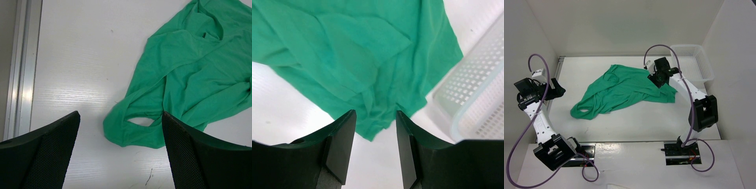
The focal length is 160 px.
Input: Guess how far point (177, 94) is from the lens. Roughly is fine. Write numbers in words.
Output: fifteen inches
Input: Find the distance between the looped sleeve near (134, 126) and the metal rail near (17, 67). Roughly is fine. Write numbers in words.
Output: eleven inches
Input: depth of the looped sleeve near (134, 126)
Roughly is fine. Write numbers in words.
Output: fourteen inches
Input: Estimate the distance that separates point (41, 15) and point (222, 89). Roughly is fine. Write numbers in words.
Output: nineteen inches
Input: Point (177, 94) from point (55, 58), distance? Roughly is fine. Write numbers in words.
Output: twelve inches
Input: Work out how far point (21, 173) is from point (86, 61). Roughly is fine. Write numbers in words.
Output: twelve inches
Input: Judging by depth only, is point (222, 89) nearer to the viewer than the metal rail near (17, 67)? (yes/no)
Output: no
